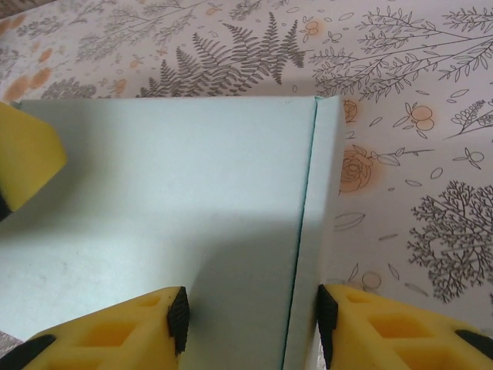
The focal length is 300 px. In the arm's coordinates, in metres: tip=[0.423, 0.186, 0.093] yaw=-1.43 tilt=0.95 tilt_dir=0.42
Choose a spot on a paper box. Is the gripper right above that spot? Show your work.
Paper box: at (206, 196)
Spot straight below the gripper: (252, 299)
Offset right in the image ≈ -0.010 m
Offset up in the image ≈ 0.031 m
Image right, in the arm's axes = (cos(yaw), sin(yaw)) = (cos(-1.43), sin(-1.43)) = (0.140, -0.990)
Image up, in the arm's axes = (-sin(yaw), cos(yaw)) = (0.990, 0.140)
Move = offset right · image right + offset up · image up = -0.010 · (0.140, -0.990) + 0.031 · (0.990, 0.140) = (0.029, 0.014) m
New position = tip + move = (0.423, 0.186) + (0.029, 0.014) = (0.452, 0.200) m
Length of the move = √(0.029² + 0.014²) = 0.032 m
Lined up (within 0.02 m)? 0.032 ≥ 0.02, so no
